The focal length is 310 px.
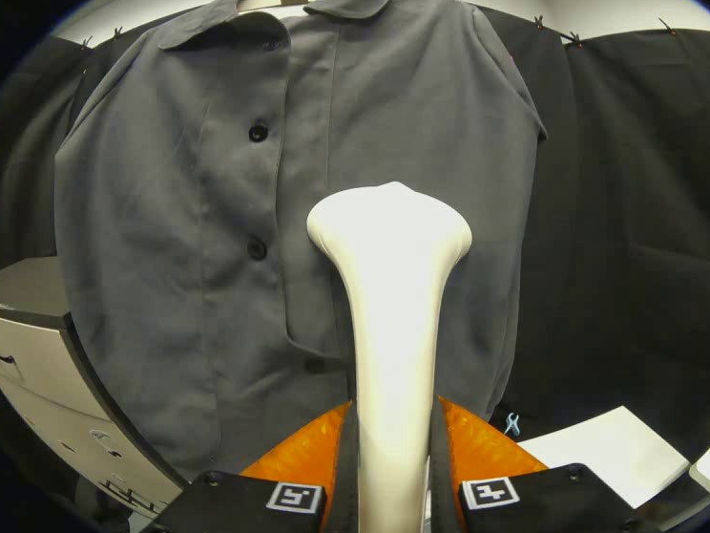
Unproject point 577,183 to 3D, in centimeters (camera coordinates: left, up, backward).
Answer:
(-76.9, 34.6, -85.9)

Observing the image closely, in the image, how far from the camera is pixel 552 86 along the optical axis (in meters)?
0.773

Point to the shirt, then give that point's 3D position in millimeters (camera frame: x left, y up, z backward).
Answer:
(290,206), at (48, 50, -222)

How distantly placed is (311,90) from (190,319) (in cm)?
23.4

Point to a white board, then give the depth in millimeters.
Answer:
(605, 455), 383 millimeters

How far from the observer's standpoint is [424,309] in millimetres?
141

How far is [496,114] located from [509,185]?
71 mm

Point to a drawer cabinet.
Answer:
(32, 350)

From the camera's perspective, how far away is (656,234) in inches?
24.18

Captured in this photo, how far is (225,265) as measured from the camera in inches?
9.00

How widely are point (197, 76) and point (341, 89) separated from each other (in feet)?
0.450

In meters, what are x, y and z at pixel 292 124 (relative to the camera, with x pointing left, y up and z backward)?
(0.051, 0.124, -0.214)

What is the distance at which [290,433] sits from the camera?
0.797 ft

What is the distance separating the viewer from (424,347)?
5.25 inches

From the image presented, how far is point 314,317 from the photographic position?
9.01 inches

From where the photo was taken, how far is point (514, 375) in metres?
1.075

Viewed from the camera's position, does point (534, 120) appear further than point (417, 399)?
Yes

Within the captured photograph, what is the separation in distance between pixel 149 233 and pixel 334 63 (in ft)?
0.730

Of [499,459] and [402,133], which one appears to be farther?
[402,133]

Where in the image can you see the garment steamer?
[390,302]
